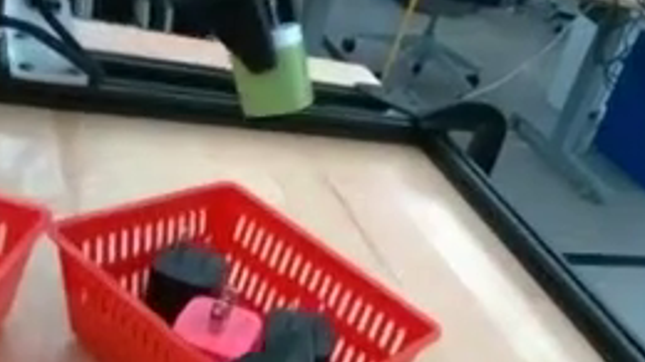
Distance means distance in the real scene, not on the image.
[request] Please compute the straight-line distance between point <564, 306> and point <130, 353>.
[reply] 29.9 centimetres
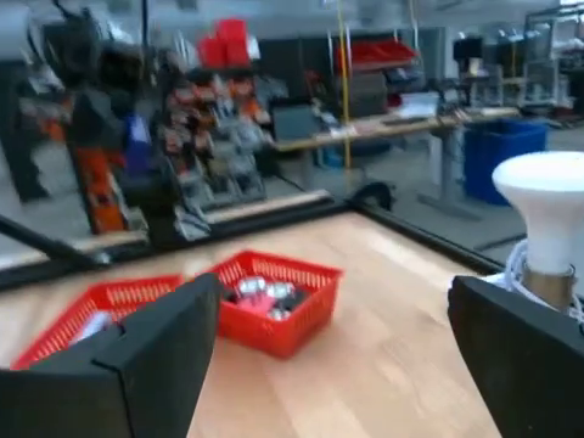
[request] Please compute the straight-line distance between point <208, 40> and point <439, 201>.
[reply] 211.5 centimetres
